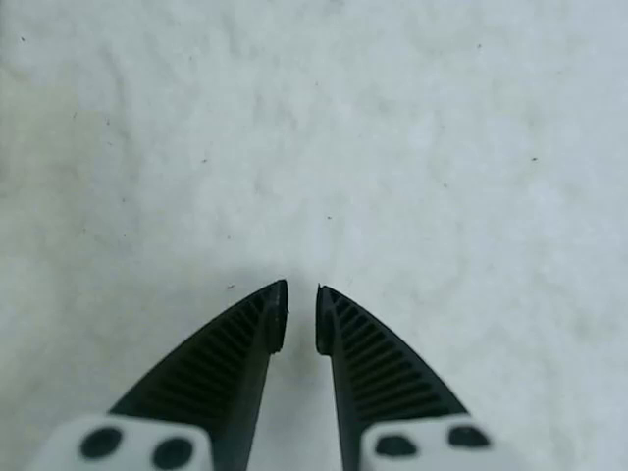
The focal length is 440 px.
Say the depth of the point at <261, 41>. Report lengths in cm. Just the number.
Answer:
15.3
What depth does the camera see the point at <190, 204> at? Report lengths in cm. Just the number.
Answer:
15.1
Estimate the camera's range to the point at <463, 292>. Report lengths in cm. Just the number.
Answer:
14.3
